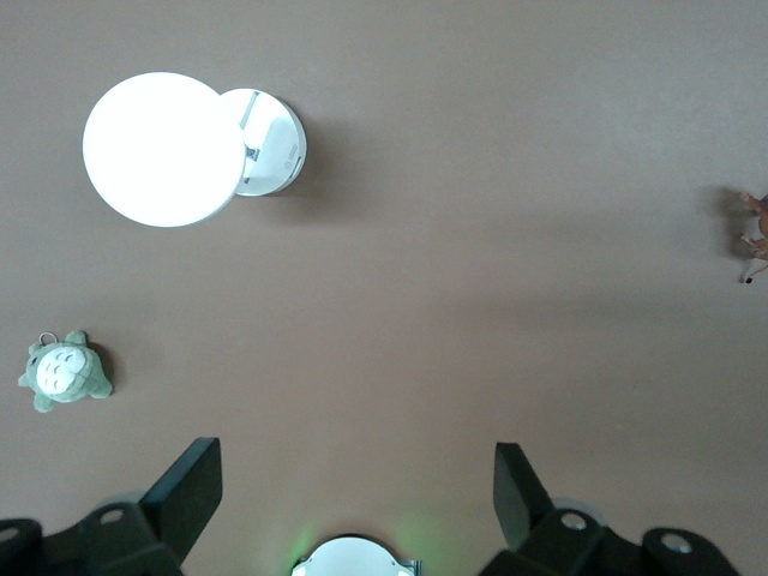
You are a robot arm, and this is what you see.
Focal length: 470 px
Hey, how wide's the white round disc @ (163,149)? about 11.7 cm
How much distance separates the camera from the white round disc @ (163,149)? about 34.8 cm
